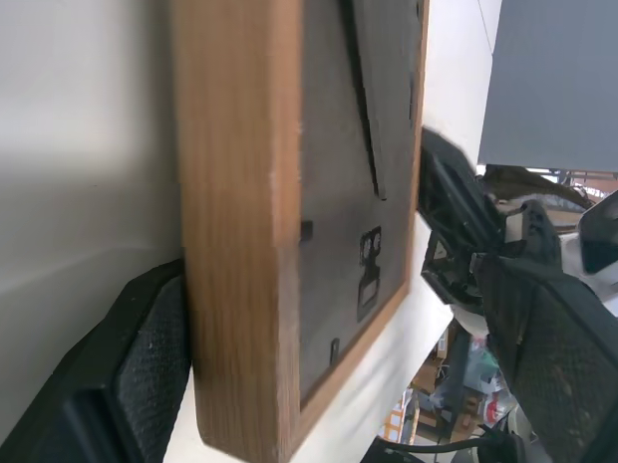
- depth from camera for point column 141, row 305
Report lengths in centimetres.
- 6.8 centimetres
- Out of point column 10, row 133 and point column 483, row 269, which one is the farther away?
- point column 483, row 269
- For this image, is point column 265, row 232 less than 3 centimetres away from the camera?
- no
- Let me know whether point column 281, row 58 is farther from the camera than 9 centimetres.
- no
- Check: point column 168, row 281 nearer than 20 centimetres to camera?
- yes
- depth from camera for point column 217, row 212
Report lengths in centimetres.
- 7.3 centimetres
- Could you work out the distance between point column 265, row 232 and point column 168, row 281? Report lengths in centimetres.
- 2.2 centimetres
